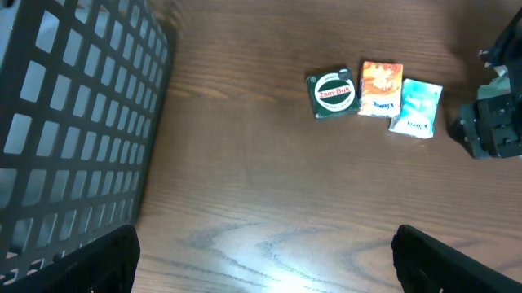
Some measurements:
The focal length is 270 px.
| forward distance from the jaw tips along the gripper's axis to the teal packet near <412, 124> | 26.7 cm |
| vertical end effector jog to the orange packet near <381, 74> in wrist frame | 0.2 cm up |
| the teal packet near <412, 124> side-to-side offset from the fingertips | 20.4 cm right |
| sideways offset of the orange packet near <381, 74> from fingertips | 16.4 cm right |
